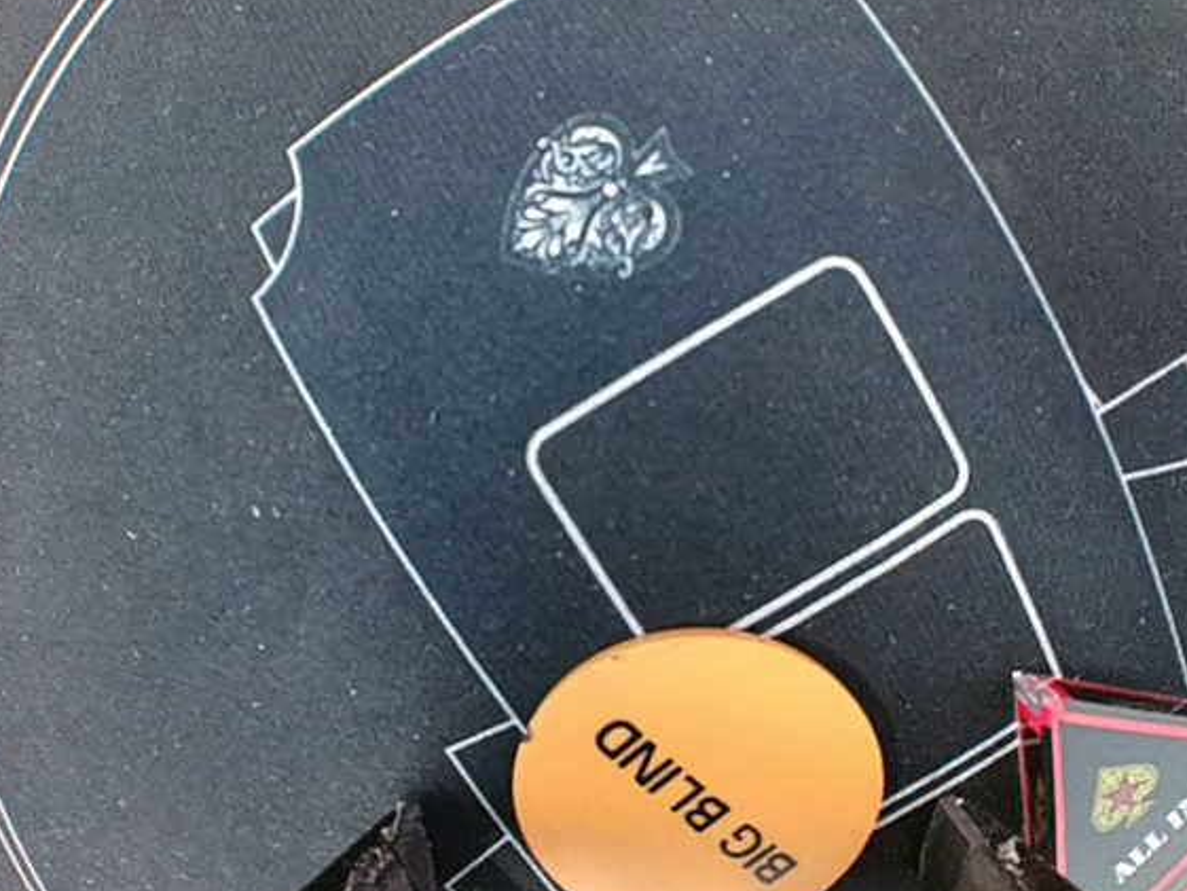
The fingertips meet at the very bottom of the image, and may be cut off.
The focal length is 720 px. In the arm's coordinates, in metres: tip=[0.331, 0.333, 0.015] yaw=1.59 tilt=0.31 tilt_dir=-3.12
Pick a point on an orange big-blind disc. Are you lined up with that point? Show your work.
Orange big-blind disc: pixel (697, 779)
Where the gripper would land: (684, 853)
Offset right in the image ≈ 0.001 m
Offset up in the image ≈ 0.015 m
Image right, in the arm's axes = (cos(yaw), sin(yaw)) = (cos(1.59), sin(1.59)) = (-0.019, 1.000)
Image up, in the arm's axes = (-sin(yaw), cos(yaw)) = (-1.000, -0.019)
Move = offset right × image right + offset up × image up = 0.001 × (-0.019, 1.000) + 0.015 × (-1.000, -0.019) = (-0.015, 0.001) m
Goal = tip + move = (0.331, 0.333) + (-0.015, 0.001) = (0.316, 0.334) m
Distance to move = √((-0.015)² + 0.001²) = 0.015 m
Lined up (within 0.02 m)? 0.015 < 0.02, so yes
